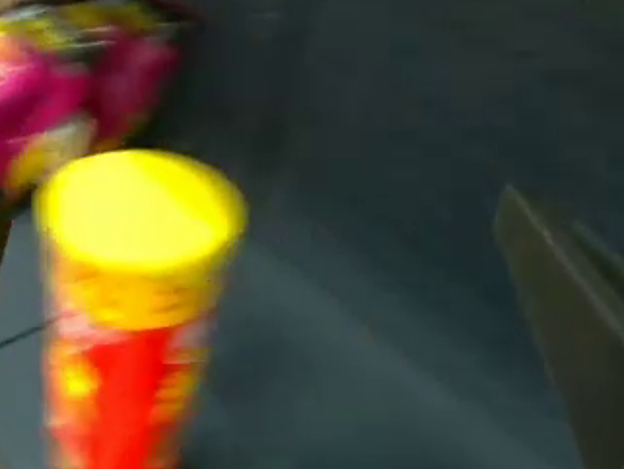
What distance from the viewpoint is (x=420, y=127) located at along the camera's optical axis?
1.480 ft

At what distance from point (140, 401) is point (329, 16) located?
1.073 ft

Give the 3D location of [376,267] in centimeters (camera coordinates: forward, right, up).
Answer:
(50.5, 4.6, -2.6)

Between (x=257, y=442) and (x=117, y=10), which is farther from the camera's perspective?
(x=117, y=10)

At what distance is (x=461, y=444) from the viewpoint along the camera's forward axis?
457mm

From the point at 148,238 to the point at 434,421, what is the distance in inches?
12.64

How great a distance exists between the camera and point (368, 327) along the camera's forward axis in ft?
1.72

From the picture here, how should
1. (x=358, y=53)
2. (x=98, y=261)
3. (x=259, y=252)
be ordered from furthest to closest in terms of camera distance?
(x=259, y=252) > (x=358, y=53) > (x=98, y=261)

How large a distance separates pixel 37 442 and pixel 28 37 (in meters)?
0.32

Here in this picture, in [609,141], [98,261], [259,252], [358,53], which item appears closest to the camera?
[98,261]

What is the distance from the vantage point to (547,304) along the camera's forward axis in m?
0.11

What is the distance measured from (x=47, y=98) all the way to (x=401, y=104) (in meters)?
0.28

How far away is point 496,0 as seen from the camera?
0.40m

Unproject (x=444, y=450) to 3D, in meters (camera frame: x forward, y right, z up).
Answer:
(0.447, 0.085, -0.145)

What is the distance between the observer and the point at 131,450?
0.26 meters

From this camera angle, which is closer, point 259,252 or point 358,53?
point 358,53

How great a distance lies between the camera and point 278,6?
1.610 ft

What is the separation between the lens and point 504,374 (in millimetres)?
468

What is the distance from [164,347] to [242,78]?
35.2 centimetres

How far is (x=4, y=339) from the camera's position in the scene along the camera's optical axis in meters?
0.41

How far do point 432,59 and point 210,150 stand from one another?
227 millimetres

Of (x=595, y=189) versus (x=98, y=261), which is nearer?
(x=98, y=261)

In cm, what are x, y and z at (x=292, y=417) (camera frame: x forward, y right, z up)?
(43.1, -1.5, -12.3)
